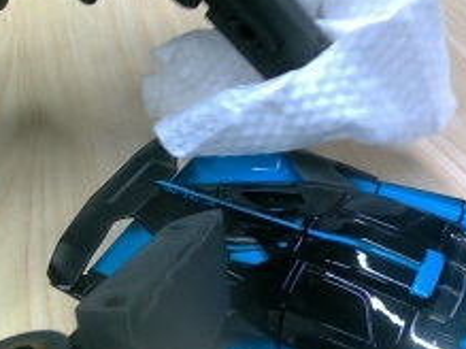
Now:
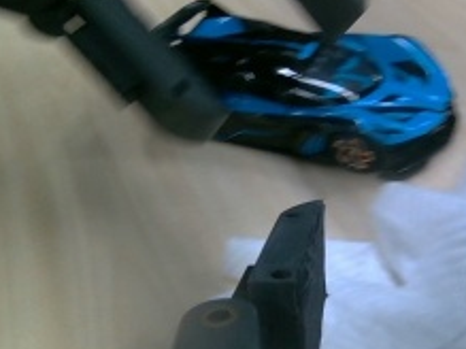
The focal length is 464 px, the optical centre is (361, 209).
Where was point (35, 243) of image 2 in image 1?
out of view
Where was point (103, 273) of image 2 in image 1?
out of view
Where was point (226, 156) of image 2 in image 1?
out of view
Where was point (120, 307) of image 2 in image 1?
out of view
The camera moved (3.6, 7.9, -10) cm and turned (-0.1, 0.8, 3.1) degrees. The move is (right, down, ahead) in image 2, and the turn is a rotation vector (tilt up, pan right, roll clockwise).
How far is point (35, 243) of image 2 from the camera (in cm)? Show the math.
Match in image 1: out of view, so can't triangulate
Estimated depth ~ 19.1 cm
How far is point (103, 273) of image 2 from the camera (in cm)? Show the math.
Match in image 1: out of view, so can't triangulate
Estimated depth ~ 17.7 cm
